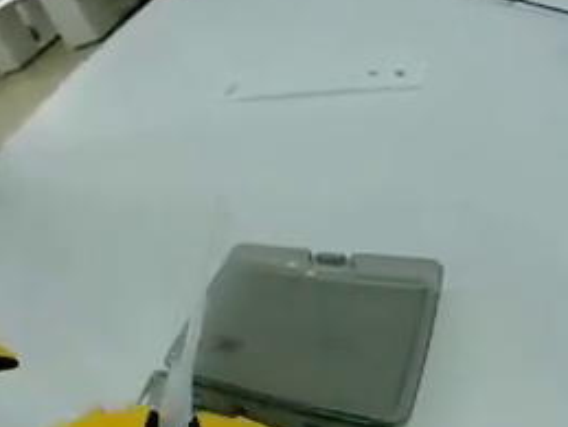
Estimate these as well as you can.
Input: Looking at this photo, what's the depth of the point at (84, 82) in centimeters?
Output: About 84.7 cm from the camera.
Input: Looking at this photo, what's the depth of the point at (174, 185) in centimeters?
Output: About 49.7 cm from the camera.
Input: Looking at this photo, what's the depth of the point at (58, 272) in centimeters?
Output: About 44.8 cm from the camera.
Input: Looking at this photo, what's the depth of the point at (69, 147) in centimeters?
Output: About 65.3 cm from the camera.
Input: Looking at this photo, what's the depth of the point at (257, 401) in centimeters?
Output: About 25.7 cm from the camera.
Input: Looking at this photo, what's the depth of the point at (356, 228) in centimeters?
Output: About 37.9 cm from the camera.
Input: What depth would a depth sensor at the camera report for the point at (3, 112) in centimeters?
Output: It's about 321.5 cm away.
